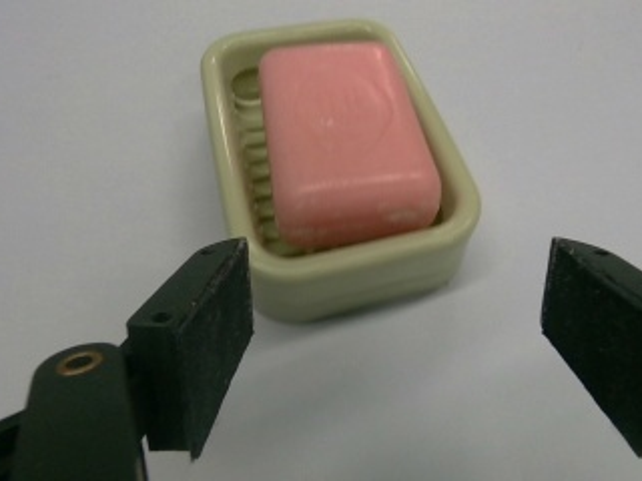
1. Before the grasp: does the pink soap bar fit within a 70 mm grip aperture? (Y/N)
Y
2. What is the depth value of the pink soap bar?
about 136 mm
